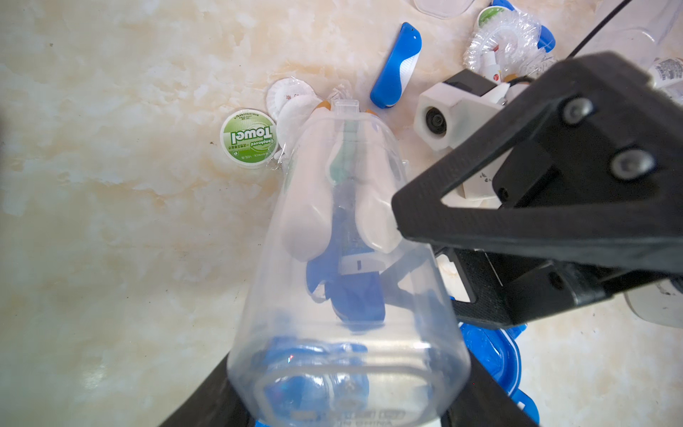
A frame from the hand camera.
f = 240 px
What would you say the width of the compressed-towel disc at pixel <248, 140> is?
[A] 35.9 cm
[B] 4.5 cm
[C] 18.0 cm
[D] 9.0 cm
[B] 4.5 cm
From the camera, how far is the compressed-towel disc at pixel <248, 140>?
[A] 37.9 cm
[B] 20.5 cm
[B] 20.5 cm
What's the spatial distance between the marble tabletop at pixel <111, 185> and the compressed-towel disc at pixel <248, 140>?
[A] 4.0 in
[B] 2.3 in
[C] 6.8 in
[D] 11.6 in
[A] 4.0 in
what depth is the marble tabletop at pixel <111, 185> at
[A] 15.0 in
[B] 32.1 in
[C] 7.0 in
[C] 7.0 in
